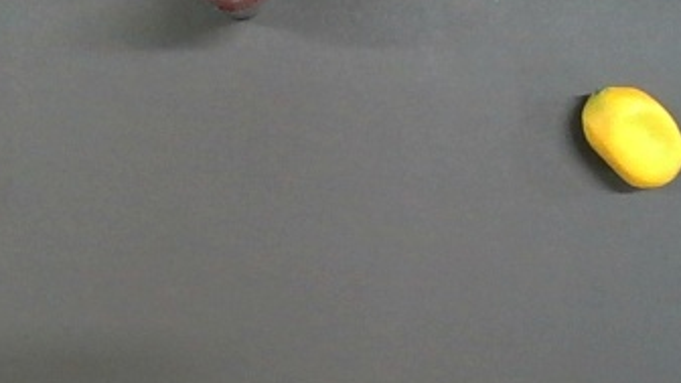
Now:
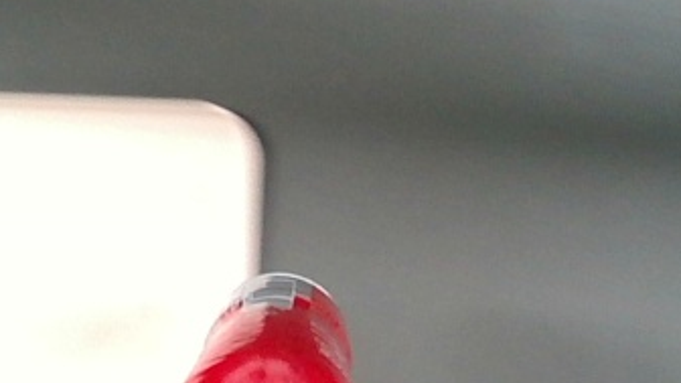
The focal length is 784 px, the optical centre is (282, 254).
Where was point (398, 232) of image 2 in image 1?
out of view
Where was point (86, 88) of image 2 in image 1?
out of view
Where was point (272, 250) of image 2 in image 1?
out of view
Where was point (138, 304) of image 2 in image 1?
out of view
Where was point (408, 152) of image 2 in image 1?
out of view
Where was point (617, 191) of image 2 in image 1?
out of view
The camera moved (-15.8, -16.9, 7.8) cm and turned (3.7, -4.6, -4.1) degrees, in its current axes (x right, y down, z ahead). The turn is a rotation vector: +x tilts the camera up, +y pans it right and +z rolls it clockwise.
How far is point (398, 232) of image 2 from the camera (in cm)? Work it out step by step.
Match in image 1: out of view, so can't triangulate
Estimated depth ≈ 49.7 cm
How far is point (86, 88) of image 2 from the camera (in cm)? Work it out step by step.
Match in image 1: out of view, so can't triangulate
Estimated depth ≈ 50.5 cm
